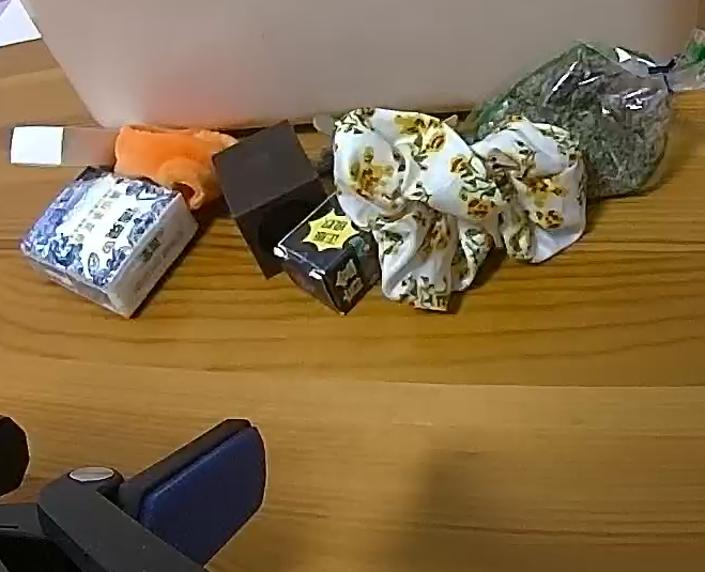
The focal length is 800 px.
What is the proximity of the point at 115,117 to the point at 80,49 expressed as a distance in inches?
1.63

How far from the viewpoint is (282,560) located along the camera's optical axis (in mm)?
220

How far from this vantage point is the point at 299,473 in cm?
23.7

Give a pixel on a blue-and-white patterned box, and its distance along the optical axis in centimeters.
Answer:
(110, 233), 29.6 centimeters

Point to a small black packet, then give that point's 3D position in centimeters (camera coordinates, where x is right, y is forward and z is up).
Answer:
(320, 254), at (-1.0, 25.6, 1.0)

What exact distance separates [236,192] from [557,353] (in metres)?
0.122

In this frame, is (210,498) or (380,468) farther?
(380,468)

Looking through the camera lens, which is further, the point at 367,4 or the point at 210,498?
the point at 367,4

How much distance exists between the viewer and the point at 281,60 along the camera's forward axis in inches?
11.72

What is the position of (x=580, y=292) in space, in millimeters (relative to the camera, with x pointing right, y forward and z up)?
(72, 248, -2)

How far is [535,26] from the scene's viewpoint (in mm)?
263

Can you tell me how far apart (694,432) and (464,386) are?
70 mm

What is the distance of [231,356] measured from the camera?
27.4cm

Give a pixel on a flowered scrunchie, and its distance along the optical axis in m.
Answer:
(453, 205), 0.230 m

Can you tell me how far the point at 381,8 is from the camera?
0.880ft

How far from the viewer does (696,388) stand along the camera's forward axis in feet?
0.700

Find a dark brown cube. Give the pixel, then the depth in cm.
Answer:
[265,178], 27.6 cm

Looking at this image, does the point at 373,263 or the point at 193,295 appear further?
the point at 193,295

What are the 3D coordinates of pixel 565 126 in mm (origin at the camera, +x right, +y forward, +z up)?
(68, 249, 52)

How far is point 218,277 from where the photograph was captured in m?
0.298

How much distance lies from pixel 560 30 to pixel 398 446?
0.151 m
